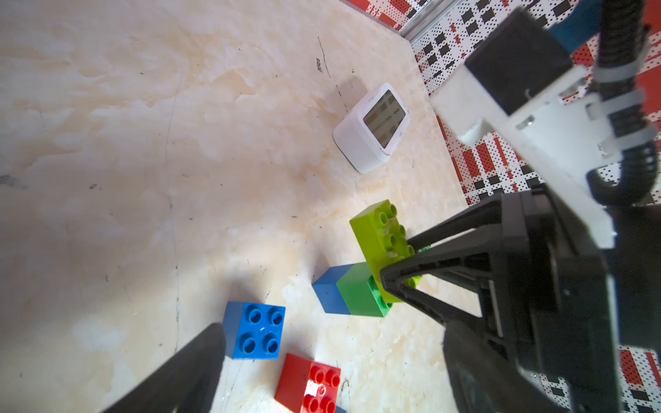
Gripper aimed at the blue square brick at (255, 329), within 40 mm?
Answer: No.
In this picture, the lime brick at (375, 235) is left of the gripper or right?
Answer: Right.
How far would my fingertips travel in a straight line to get to the green brick at (359, 295)?
Answer: 102 mm.
Advance the TCP 130 mm along its approach direction: would it remain short of the lime brick at (375, 235)?
Answer: No.
